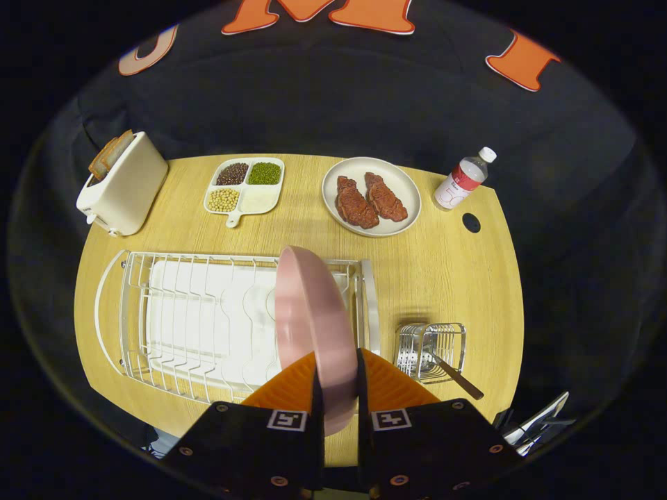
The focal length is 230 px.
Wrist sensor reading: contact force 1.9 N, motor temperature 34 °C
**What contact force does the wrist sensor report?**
The wrist sensor reports a contact force of 1.9 N.

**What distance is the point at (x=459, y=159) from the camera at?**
47.6 centimetres

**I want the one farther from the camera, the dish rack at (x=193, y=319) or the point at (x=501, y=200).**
The point at (x=501, y=200)

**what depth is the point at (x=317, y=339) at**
10.1 centimetres

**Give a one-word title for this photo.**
Kitchen

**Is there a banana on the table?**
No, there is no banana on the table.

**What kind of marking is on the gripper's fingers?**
Each finger has a square black-and-white marker on it.

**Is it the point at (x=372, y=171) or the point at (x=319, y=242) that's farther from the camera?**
The point at (x=372, y=171)

